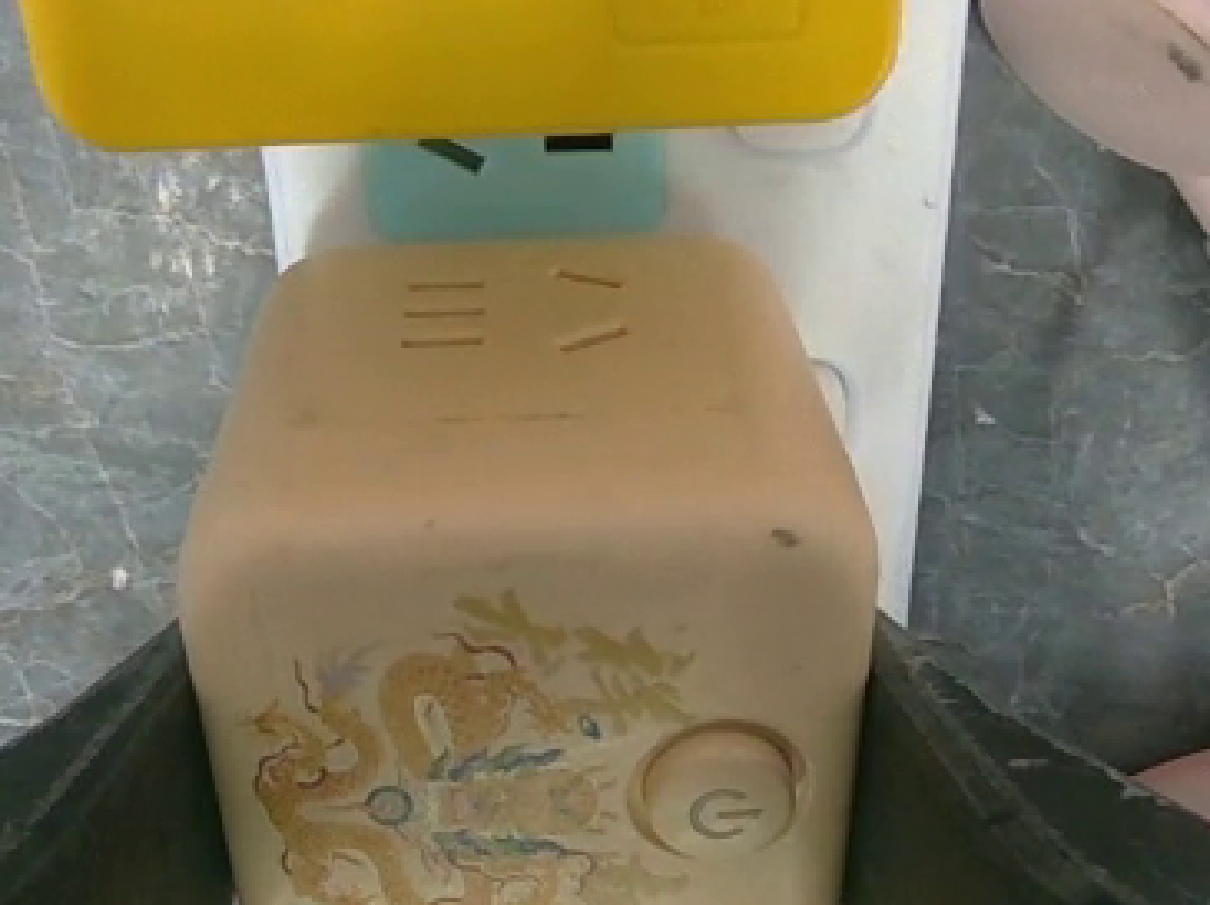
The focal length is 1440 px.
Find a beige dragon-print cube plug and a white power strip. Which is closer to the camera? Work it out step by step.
Beige dragon-print cube plug: pixel (528, 548), depth ≈ 11.1 cm
White power strip: pixel (830, 193), depth ≈ 16.1 cm
Comparison: 11.1 < 16.1
Closer to the camera: beige dragon-print cube plug
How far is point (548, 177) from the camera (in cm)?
15.7
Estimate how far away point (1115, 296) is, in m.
0.199
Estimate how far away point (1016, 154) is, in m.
0.189
